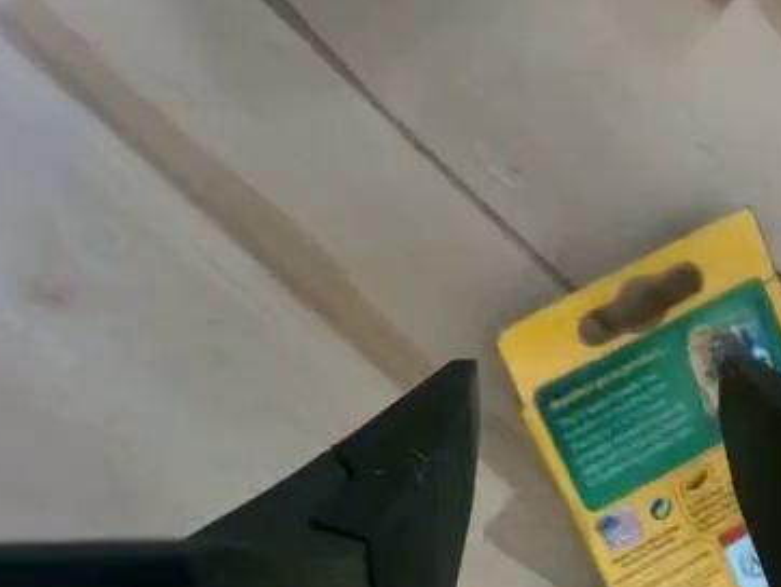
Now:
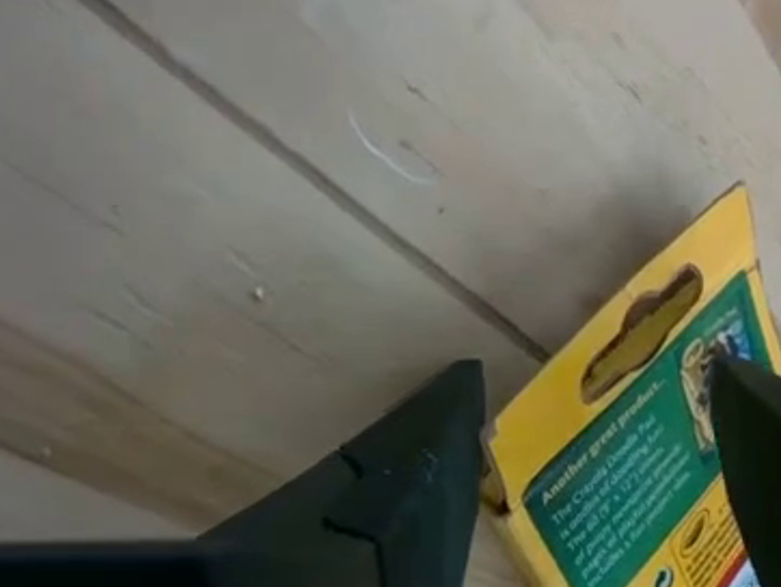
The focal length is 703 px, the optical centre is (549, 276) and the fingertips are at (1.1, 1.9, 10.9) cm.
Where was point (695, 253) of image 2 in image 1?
[697, 255]
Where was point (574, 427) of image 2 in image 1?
[575, 360]
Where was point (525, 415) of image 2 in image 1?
[530, 337]
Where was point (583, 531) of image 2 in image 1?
[585, 441]
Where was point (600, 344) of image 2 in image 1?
[594, 305]
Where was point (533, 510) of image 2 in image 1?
[542, 410]
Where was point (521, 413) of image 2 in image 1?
[527, 333]
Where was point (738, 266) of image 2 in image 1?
[752, 273]
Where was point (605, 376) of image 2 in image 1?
[601, 330]
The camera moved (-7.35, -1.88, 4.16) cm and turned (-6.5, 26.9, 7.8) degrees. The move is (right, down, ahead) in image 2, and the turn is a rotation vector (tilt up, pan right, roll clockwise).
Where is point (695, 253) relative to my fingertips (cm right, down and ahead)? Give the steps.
Same point in image 1: (697, 255)
Lens distortion: small
With the camera's turn undone = (697, 255) rotated by (6.5, -26.9, -7.8) degrees = (351, 175)
Parallax in x = 351 - 695 = -344 px
Pixels from centre = 351 - 549 = -198 px
Depth = (focal length * move right - pixels from centre * move ahead) / parallax = (703 * (-7.35) - (-198) * 4.16) / (-344) = (-5167.05 - (-823.68)) / (-344) = -4343.37 / (-344) = 12.6 cm
Right of the camera = (x - centre x) * depth / focal length = (695 - 549) * 12.6 / 703 = 2.6 cm
Down from the camera = (y - centre y) * depth / focal length = (253 - 276) * 12.6 / 703 = -0.4 cm
Offset = (right, down, depth) - fingertips = (2.6, -0.4, 12.6) - (1.1, 1.9, 10.9) = (1.5, -2.3, 1.7) cm
Between the fingers? no
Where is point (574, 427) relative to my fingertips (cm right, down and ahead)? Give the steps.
Same point in image 1: (575, 360)
Lens distortion: small
With the camera's turn undone = (575, 360) rotated by (6.5, -26.9, -7.8) degrees = (233, 302)
Parallax in x = 233 - 574 = -341 px
Pixels from centre = 233 - 549 = -316 px
Depth = (focal length * move right - pixels from centre * move ahead) / parallax = (703 * (-7.35) - (-316) * 4.16) / (-341) = (-5167.05 - (-1314.56)) / (-341) = -3852.49 / (-341) = 11.3 cm
Right of the camera = (x - centre x) * depth / focal length = (574 - 549) * 11.3 / 703 = 0.4 cm
Down from the camera = (y - centre y) * depth / focal length = (427 - 276) * 11.3 / 703 = 2.4 cm
Offset = (right, down, depth) - fingertips = (0.4, 2.4, 11.3) - (1.1, 1.9, 10.9) = (-0.7, 0.5, 0.4) cm
Between the fingers? yes
